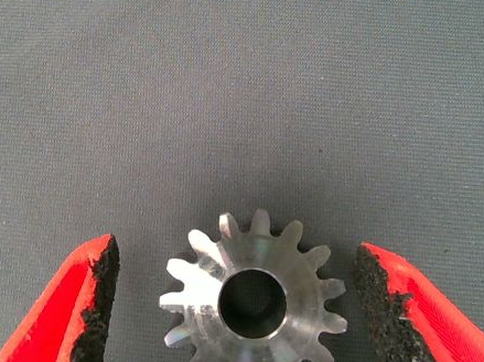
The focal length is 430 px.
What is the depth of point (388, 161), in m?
0.12
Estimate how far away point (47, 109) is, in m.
0.13
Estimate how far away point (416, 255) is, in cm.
11.7
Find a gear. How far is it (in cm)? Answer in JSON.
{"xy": [251, 343], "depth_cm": 9.4}
